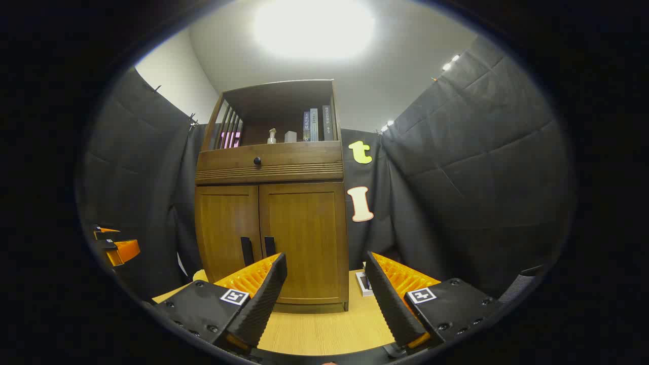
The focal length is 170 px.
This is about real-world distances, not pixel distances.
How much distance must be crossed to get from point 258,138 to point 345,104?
1.420 m

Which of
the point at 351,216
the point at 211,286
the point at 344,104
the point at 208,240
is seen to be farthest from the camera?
the point at 344,104

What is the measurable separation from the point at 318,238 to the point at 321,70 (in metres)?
2.107

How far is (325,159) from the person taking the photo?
0.533m

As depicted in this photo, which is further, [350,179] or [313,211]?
[350,179]

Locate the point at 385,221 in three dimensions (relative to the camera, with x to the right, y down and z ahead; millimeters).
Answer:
(504, 335, 1287)

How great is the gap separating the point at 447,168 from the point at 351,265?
1058 millimetres

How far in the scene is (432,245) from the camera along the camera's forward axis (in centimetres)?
81.9

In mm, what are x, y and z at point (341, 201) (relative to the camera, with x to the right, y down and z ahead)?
(49, 53, 503)

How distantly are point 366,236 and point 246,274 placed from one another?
4.160 feet

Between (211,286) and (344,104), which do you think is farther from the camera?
(344,104)

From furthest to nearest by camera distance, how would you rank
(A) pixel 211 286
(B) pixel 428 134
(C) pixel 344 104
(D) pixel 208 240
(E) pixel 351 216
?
1. (C) pixel 344 104
2. (E) pixel 351 216
3. (B) pixel 428 134
4. (D) pixel 208 240
5. (A) pixel 211 286

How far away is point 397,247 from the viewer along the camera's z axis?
1.136m

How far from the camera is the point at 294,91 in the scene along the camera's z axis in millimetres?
697

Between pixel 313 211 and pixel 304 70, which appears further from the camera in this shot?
pixel 304 70

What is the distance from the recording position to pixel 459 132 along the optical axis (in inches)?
23.05

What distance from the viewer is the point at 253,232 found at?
1.531 ft

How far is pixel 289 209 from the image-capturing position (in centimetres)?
49.2

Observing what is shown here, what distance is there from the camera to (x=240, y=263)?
0.442m

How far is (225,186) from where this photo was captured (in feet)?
1.587

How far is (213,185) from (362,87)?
2.162 meters

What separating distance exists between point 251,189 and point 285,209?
0.452 ft

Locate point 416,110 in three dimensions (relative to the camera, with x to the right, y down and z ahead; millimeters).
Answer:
(666, -634, 946)
